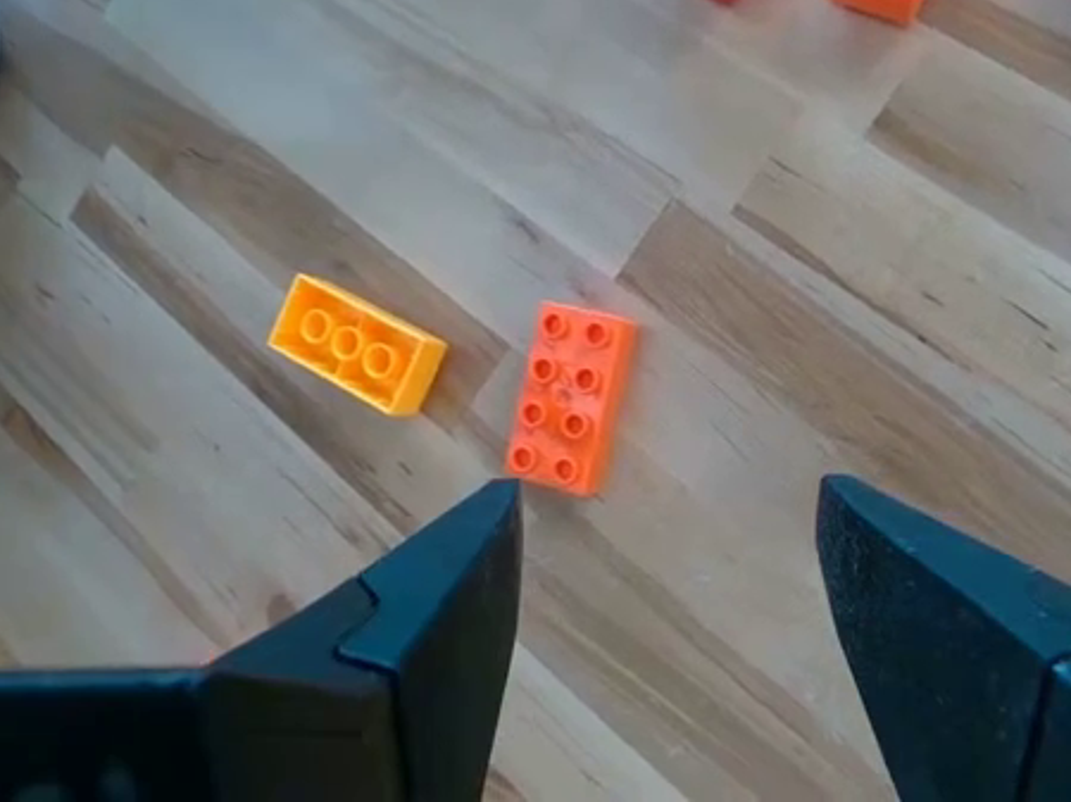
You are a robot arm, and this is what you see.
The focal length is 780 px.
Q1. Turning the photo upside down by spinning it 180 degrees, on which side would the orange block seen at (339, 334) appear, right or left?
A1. right

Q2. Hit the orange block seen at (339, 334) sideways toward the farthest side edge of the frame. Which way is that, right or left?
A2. right

